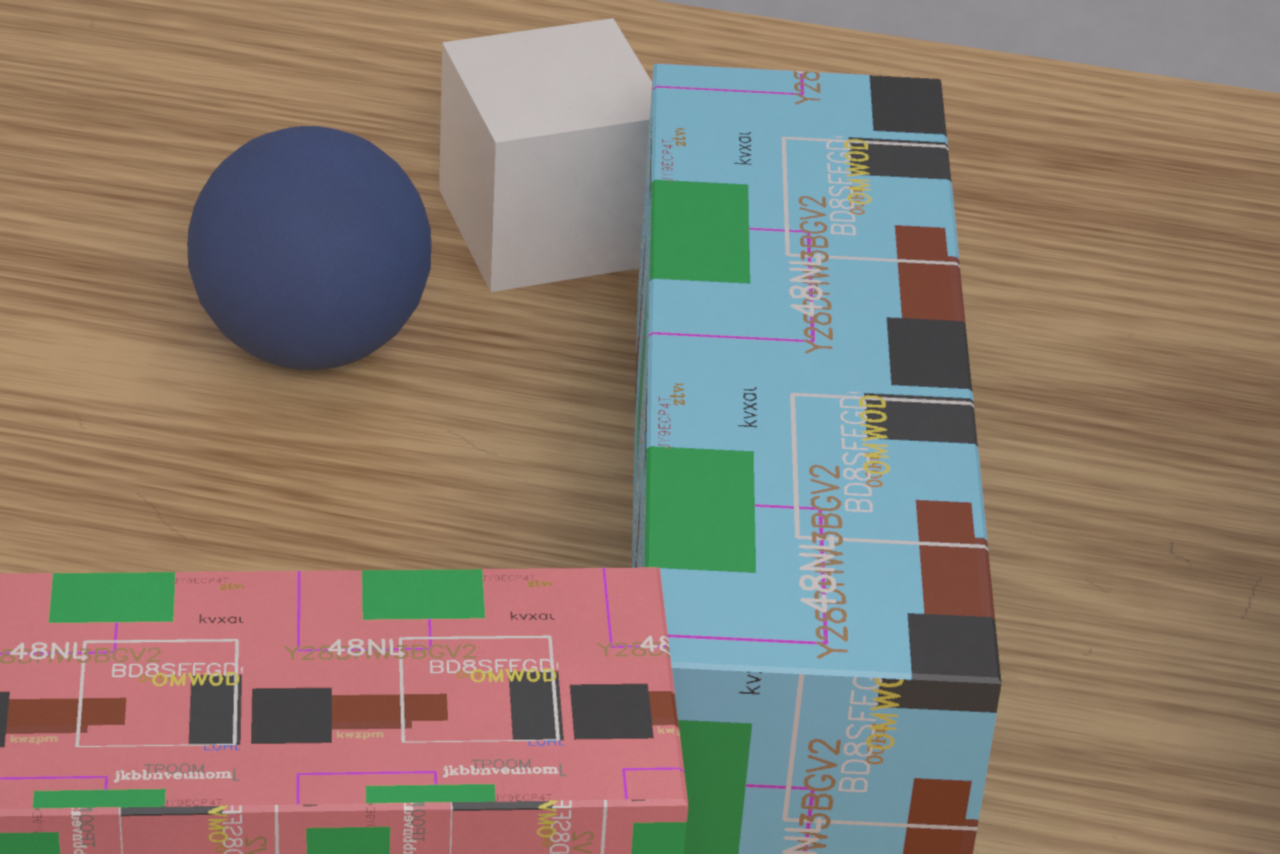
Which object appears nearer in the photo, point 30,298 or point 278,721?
point 278,721

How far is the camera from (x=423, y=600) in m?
0.588

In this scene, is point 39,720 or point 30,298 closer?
point 39,720

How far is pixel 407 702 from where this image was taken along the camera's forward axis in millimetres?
568

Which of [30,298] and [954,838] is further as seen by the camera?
[30,298]

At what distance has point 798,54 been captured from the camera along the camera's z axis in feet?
3.011

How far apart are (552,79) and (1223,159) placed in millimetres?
187

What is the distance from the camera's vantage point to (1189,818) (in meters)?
0.703

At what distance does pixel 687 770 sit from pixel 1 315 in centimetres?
24.7

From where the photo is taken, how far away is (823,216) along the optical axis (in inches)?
29.28

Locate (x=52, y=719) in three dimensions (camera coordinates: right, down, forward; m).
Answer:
(-0.097, 0.048, 0.561)

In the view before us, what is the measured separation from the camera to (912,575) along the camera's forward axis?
0.654 metres

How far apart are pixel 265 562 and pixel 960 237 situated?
21.1 centimetres

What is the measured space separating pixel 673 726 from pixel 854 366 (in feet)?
0.507

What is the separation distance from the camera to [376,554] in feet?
2.469

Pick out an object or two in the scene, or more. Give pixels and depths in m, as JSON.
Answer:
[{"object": "ball", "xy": [309, 247], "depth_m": 0.763}, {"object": "box", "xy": [813, 463], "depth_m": 0.678}]

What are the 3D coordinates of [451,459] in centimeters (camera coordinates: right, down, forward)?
(-4.3, 0.7, 77.9)

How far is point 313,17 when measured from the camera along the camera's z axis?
36.17 inches
